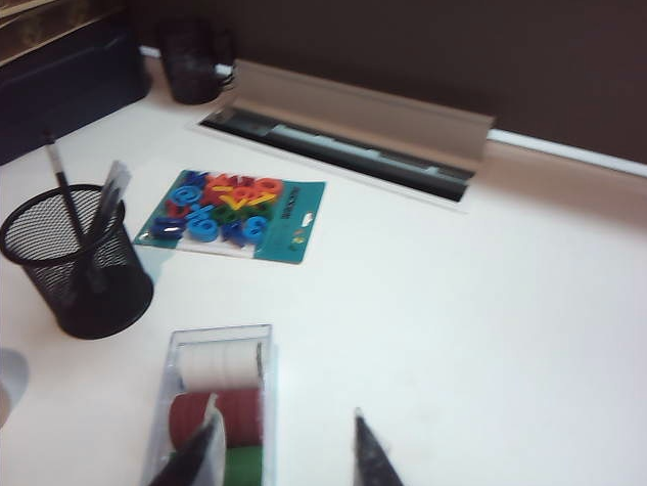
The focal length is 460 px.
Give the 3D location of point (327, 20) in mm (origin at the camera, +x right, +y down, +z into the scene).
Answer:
(5, -280, 589)

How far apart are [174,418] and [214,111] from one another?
483mm

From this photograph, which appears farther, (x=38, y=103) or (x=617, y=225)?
(x=38, y=103)

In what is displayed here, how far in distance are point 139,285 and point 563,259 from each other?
1.294ft

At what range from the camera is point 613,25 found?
1.461ft

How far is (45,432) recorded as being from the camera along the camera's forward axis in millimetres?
340

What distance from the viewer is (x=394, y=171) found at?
1.832 ft

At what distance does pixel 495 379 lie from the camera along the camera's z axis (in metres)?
0.36

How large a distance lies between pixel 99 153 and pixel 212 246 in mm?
242

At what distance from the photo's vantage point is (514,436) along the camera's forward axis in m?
0.33

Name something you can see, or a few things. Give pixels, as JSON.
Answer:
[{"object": "black mesh pen container", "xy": [79, 264]}]

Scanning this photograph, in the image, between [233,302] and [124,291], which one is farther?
[233,302]

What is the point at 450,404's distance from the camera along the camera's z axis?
1.142ft

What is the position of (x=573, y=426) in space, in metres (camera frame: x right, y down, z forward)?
(0.180, 0.132, 0.334)

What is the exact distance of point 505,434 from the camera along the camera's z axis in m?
0.33

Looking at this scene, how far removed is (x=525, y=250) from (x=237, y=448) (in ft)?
1.07

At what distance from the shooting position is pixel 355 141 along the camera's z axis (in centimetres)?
60.9

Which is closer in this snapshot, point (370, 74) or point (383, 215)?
point (383, 215)
